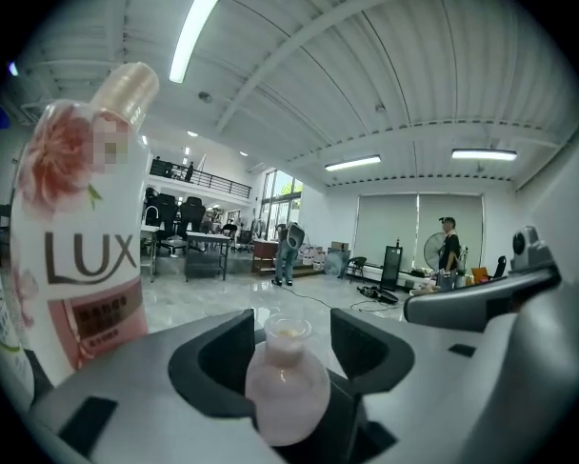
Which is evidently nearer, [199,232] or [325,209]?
[199,232]

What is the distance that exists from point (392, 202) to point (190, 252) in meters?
5.290

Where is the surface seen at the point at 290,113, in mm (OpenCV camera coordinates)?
(9, -2009, 2060)

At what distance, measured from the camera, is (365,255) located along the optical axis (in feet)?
13.728

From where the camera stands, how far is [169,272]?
2174 mm

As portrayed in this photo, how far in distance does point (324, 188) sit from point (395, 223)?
106.11 inches

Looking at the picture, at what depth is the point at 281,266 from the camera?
9.377ft

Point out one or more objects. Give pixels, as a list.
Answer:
- small pink bottle (287, 390)

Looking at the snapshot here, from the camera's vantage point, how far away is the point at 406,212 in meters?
3.426

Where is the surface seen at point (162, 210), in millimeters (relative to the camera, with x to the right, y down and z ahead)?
(-2380, -428, 2196)

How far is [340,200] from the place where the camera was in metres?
4.789

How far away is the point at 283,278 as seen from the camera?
3.037 meters

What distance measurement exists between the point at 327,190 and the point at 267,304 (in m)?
4.510

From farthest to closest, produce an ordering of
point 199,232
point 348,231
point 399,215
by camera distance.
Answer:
point 348,231, point 399,215, point 199,232

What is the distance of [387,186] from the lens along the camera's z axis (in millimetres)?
3684

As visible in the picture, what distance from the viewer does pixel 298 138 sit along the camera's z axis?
8.968ft

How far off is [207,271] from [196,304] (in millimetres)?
1236
